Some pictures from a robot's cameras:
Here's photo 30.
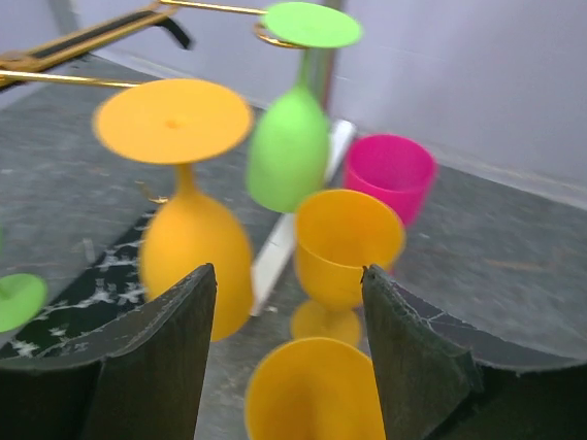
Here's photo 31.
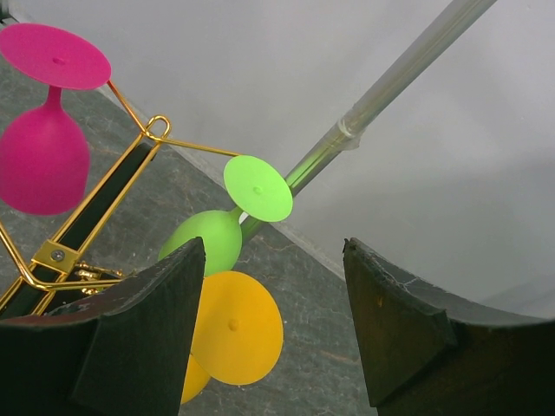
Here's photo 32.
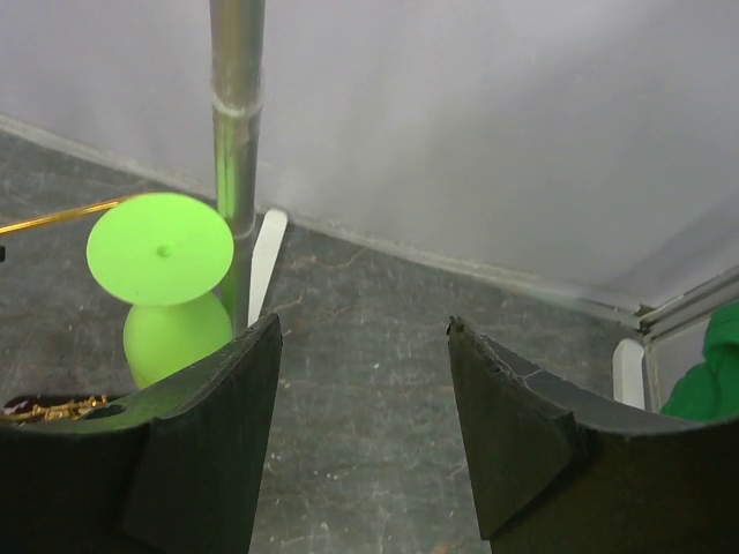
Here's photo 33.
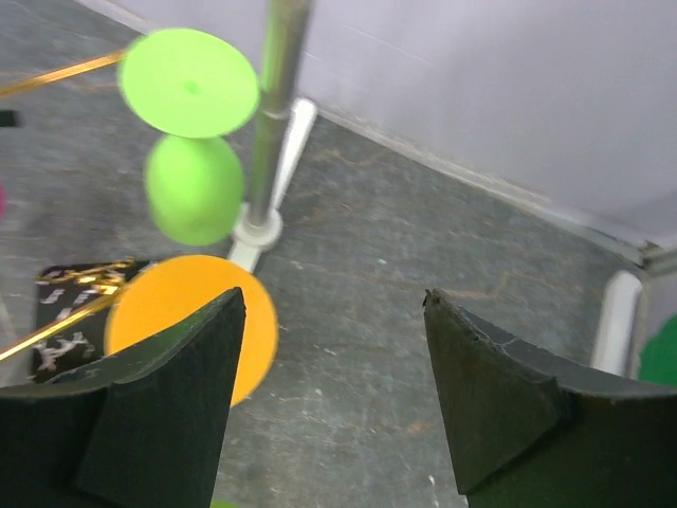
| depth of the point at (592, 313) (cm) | 56.7 |
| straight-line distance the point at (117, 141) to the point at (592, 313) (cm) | 66.5 |
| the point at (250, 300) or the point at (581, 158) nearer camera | point at (250, 300) |
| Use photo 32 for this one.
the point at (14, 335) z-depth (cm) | 46.5 |
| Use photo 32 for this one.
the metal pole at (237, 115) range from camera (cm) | 19.9 |
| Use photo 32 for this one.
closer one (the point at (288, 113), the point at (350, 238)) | point at (288, 113) |
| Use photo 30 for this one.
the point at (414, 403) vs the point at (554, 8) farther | point at (554, 8) |
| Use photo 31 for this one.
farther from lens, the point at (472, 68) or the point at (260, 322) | point at (472, 68) |
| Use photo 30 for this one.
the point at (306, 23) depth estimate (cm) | 30.4 |
